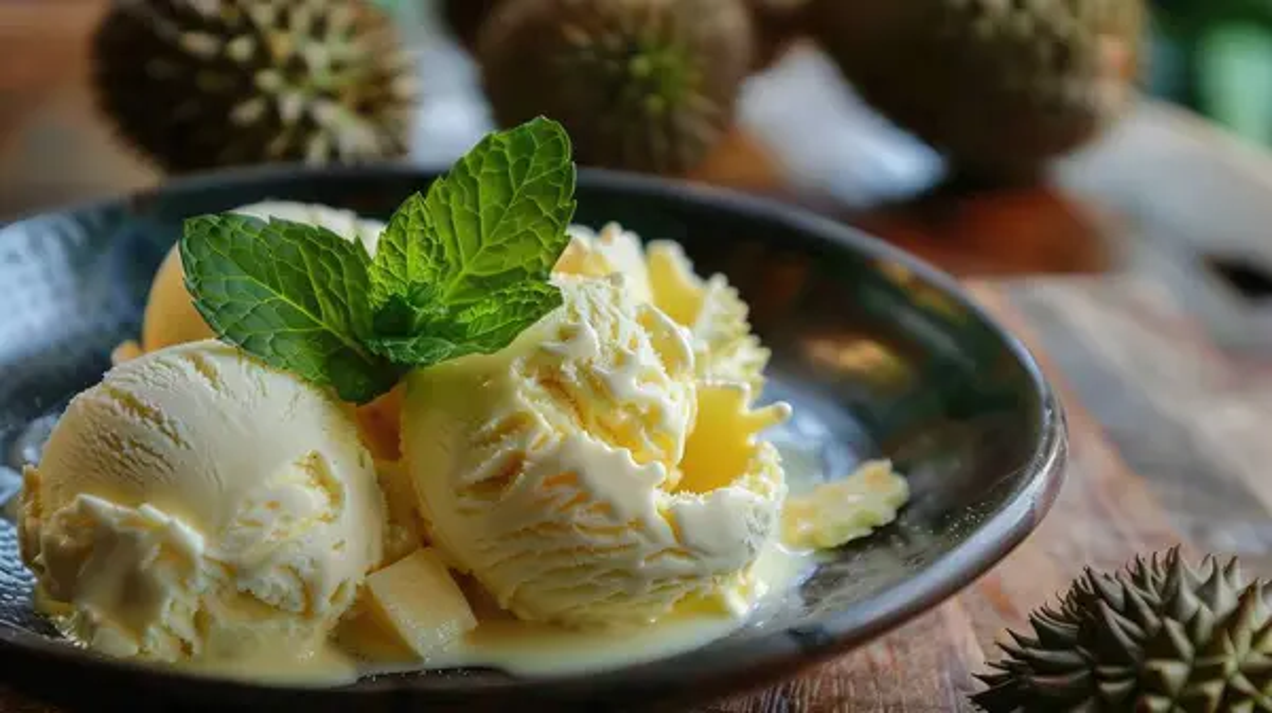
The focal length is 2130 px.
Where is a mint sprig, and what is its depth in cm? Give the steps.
Position in the image: (410, 276)
Edges: (210, 323), (571, 217)
Span in pixels = sqrt((571 - 210)**2 + (323 - 217)**2) = 376 px
Actual span ~ 5.8 cm
Distance = focal length * actual span / span in pixels = 2130 * 5.8 / 376 = 32.9 cm
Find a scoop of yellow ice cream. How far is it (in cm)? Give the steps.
Position in the image: (594, 467)
Edges: (403, 408), (776, 523)
Span in pixels = sqrt((776 - 403)**2 + (523 - 408)**2) = 390 px
Actual span ~ 5.8 cm
Distance = focal length * actual span / span in pixels = 2130 * 5.8 / 390 = 31.7 cm
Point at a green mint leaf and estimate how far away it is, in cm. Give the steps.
Position in the image: (289, 298)
Edges: (187, 221), (395, 380)
Span in pixels = sqrt((395 - 187)**2 + (380 - 221)**2) = 262 px
Actual span ~ 4.0 cm
Distance = focal length * actual span / span in pixels = 2130 * 4.0 / 262 = 32.5 cm
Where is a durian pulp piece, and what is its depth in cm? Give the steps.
Position in the image: (844, 508)
Edges: (783, 535), (906, 482)
Span in pixels = sqrt((906 - 783)**2 + (535 - 482)**2) = 134 px
Actual span ~ 2.2 cm
Distance = focal length * actual span / span in pixels = 2130 * 2.2 / 134 = 35.0 cm
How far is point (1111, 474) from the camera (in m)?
0.410
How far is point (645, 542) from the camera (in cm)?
31.0
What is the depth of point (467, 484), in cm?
31.3
